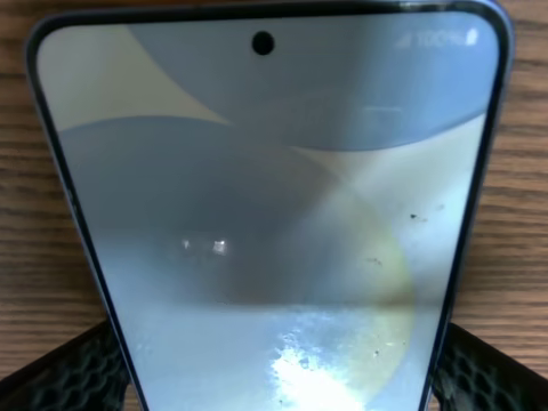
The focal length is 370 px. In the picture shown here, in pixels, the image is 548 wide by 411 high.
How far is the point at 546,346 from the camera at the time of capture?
0.098 m

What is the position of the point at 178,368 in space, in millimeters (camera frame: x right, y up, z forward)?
(-23, -39, 89)

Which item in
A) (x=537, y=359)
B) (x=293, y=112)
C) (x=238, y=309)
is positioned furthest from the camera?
(x=537, y=359)

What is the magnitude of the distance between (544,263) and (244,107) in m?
0.079

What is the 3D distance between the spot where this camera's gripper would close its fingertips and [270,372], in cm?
0.9

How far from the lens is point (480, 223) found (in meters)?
0.081

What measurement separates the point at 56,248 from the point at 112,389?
0.118 ft

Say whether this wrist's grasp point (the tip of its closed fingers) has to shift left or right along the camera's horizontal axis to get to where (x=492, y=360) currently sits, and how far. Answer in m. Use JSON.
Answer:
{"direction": "right", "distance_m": 0.040}

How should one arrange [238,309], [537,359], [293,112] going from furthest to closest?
1. [537,359]
2. [238,309]
3. [293,112]

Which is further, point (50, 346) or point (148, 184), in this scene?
point (50, 346)

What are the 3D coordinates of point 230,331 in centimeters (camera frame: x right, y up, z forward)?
(-1.0, -2.8, 8.1)

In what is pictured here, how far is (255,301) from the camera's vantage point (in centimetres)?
7.6

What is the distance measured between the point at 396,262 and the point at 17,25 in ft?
0.263

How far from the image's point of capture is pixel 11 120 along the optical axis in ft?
0.240

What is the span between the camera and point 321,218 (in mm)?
66

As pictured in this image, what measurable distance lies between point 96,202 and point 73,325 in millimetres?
51

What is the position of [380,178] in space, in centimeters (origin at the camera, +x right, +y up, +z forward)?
(1.8, 0.4, 6.1)

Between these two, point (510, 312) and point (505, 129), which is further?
point (510, 312)

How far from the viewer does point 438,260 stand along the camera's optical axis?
0.069m

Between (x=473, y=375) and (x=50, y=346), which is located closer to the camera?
(x=473, y=375)

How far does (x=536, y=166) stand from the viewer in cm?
7.4

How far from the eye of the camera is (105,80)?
5.5 centimetres

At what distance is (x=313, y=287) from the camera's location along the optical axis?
0.074 meters

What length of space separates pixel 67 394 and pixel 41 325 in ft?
0.116

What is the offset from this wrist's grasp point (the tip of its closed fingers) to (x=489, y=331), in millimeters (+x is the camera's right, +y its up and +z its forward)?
(55, 1, 1)
